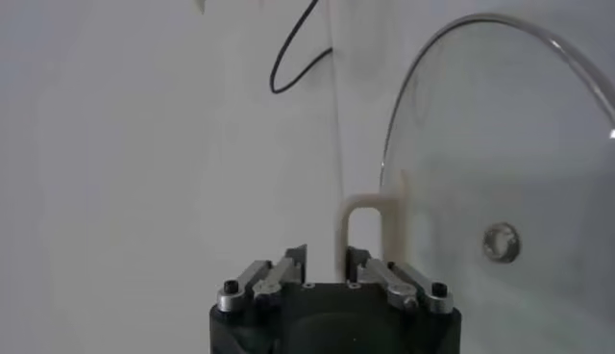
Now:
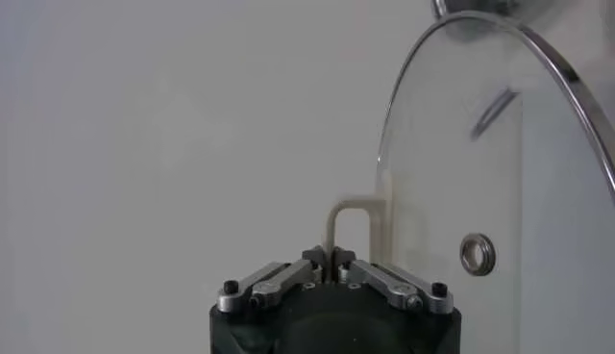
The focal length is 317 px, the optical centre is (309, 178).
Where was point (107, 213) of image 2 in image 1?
out of view
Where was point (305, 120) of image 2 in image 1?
[141, 92]
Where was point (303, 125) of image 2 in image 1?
[140, 96]
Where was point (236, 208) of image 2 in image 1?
[80, 175]
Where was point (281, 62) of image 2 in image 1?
[116, 40]
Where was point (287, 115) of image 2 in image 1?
[125, 88]
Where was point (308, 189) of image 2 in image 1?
[148, 153]
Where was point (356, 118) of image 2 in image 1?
[189, 88]
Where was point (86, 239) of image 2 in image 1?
out of view
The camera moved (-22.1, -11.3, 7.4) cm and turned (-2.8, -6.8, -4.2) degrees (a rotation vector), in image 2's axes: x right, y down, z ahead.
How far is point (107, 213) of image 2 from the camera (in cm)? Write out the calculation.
Match in image 1: out of view, so can't triangulate
Depth by eye ≈ 54.7 cm
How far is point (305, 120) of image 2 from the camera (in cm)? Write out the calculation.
Match in image 1: (141, 92)
Lens distortion: small
Corrected for the turn = (141, 92) rotated by (2.8, 6.8, 4.2) degrees = (191, 70)
Parallax in x = 191 − 305 = -114 px
Pixels from centre = 191 − 309 = -118 px
Depth = (focal length × move right − pixels from centre × move ahead) ÷ parallax = (317 × (-22.1) − (-118) × 7.4) ÷ (-114) = (-7005.7 − (-873.2)) ÷ (-114) = -6132.5 ÷ (-114) = 53.8 cm
